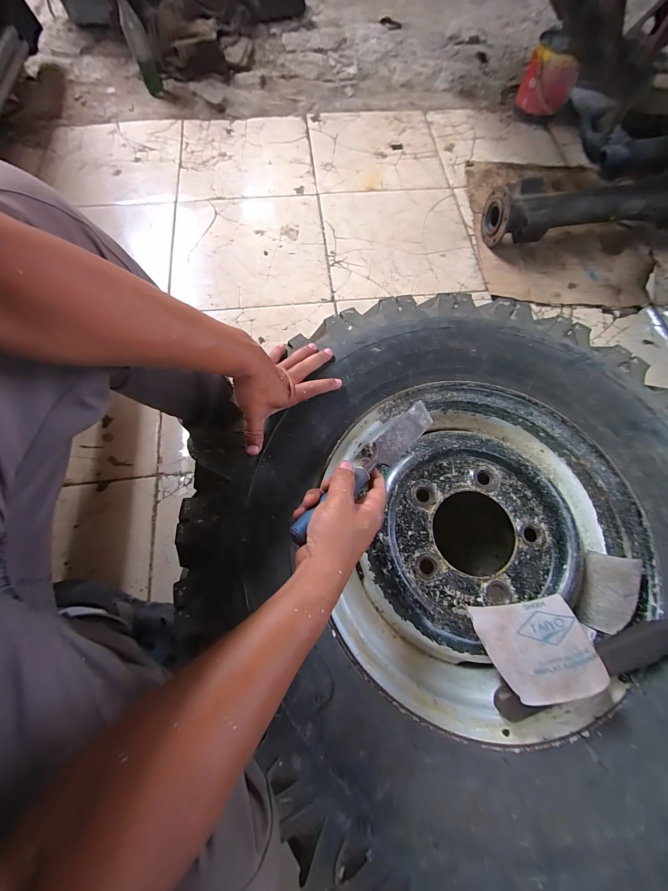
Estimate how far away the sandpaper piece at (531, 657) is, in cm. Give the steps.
Edge pixels: (469, 607), (608, 685)
Physical size ~ 18.3 cm
Size in pixels = sqrt((608 - 469)**2 + (685 - 607)**2) = 159 px
Focal length ~ 310 px
Depth = focal length * physical size / size in pixels = 310 * 18.3 / 159 = 35.7 cm
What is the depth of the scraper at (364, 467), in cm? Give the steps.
Edge pixels: (426, 408), (293, 541)
Physical size ~ 22.2 cm
Size in pixels = sqrt((426 - 293)**2 + (541 - 408)**2) = 188 px
Depth = focal length * physical size / size in pixels = 310 * 22.2 / 188 = 36.6 cm
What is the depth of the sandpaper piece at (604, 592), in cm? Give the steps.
Edge pixels: (615, 556), (601, 633)
Physical size ~ 10.3 cm
Size in pixels = sqrt((615 - 601)**2 + (633 - 556)**2) = 78 px
Depth = focal length * physical size / size in pixels = 310 * 10.3 / 78 = 40.9 cm
